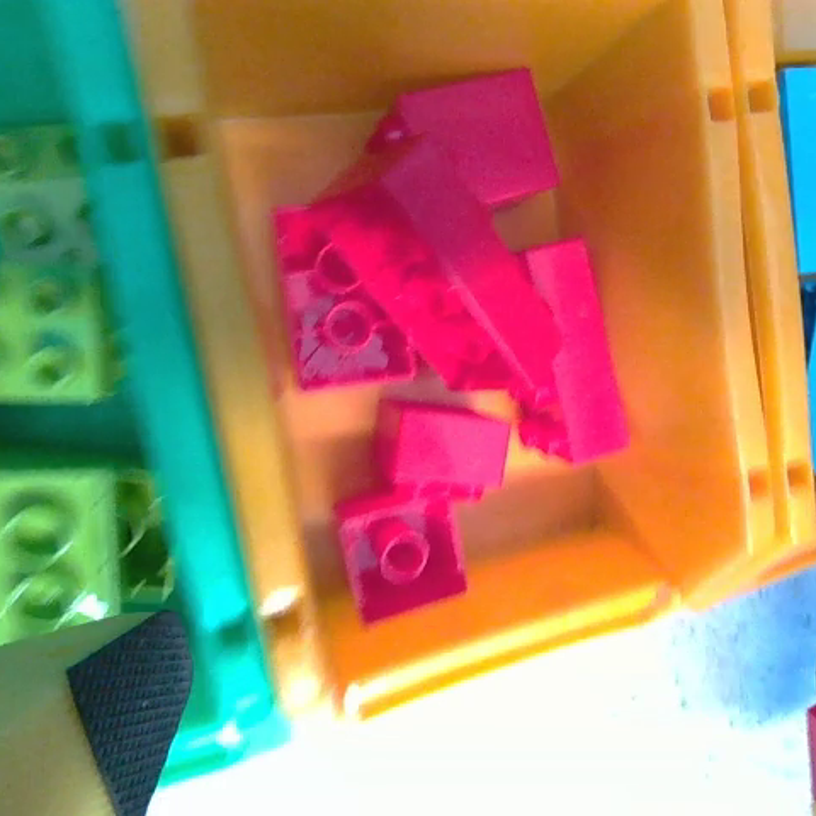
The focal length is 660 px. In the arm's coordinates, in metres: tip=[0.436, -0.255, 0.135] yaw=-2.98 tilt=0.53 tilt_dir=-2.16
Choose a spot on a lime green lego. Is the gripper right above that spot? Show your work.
Lime green lego: pixel (28, 327)
Spot straight below the gripper: (370, 493)
Offset right in the image ≈ -0.080 m
Offset up in the image ≈ 0.046 m
Image right, in the arm's axes = (cos(yaw), sin(yaw)) = (cos(-2.98), sin(-2.98)) = (-0.987, -0.161)
Image up, in the arm's axes = (-sin(yaw), cos(yaw)) = (0.161, -0.987)
Move = offset right * image right + offset up * image up = -0.080 * (-0.987, -0.161) + 0.046 * (0.161, -0.987) = (0.086, -0.033) m
Goal = tip + move = (0.436, -0.255) + (0.086, -0.033) = (0.522, -0.288) m
Distance to move = sqrt(0.086^2 + (-0.033)^2) = 0.092 m
Lined up (within 0.02 m)? 0.092 >= 0.02, so no
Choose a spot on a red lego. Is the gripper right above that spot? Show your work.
Red lego: pixel (485, 119)
Spot straight below the gripper: (370, 493)
Offset right in the image ≈ 0.030 m
Offset up in the image ≈ 0.102 m
Image right, in the arm's axes = (cos(yaw), sin(yaw)) = (cos(-2.98), sin(-2.98)) = (-0.987, -0.161)
Image up, in the arm's axes = (-sin(yaw), cos(yaw)) = (0.161, -0.987)
Move = offset right * image right + offset up * image up = 0.030 * (-0.987, -0.161) + 0.102 * (0.161, -0.987) = (-0.013, -0.106) m
Goal = tip + move = (0.436, -0.255) + (-0.013, -0.106) = (0.423, -0.361) m
Distance to move = sqrt((-0.013)^2 + (-0.106)^2) = 0.107 m
Lined up (within 0.02 m)? 0.107 >= 0.02, so no
